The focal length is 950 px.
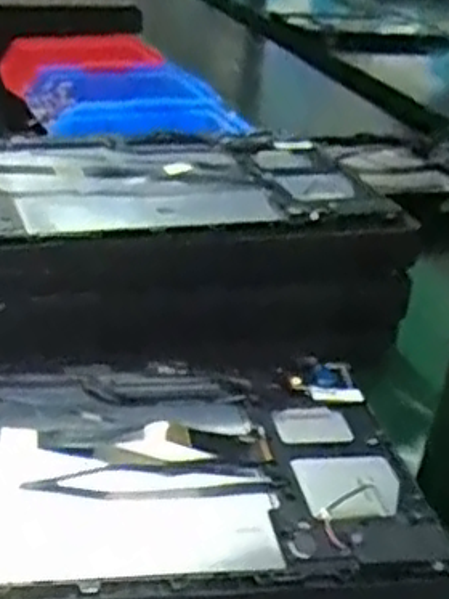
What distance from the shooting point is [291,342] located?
47.9cm

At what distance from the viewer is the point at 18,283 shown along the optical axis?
17.38 inches

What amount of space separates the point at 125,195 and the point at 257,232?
85 mm

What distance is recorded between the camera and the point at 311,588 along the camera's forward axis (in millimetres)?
326

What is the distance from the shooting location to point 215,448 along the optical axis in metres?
0.396

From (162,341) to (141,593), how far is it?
163 millimetres

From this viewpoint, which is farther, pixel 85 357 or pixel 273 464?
pixel 85 357

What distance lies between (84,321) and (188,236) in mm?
65

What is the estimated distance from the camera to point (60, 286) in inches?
17.75

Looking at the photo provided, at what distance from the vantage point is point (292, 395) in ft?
1.443

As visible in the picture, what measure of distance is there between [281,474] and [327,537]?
0.147 feet

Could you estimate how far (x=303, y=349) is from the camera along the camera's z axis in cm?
48.6

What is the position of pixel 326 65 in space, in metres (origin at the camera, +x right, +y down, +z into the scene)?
(0.155, -0.356, 1.492)

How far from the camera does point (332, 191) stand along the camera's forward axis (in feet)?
1.751

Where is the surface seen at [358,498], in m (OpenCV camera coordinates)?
(0.053, 0.079, 0.375)

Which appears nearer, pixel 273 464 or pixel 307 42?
pixel 273 464

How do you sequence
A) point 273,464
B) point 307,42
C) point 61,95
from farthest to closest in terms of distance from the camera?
point 307,42 → point 61,95 → point 273,464

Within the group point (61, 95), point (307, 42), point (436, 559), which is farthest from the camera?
point (307, 42)

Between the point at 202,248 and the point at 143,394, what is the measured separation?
0.076 metres

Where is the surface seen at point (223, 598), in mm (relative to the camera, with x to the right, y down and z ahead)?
(0, 102, 318)

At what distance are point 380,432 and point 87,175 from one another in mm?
227

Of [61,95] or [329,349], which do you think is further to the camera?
[61,95]

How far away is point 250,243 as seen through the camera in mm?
457
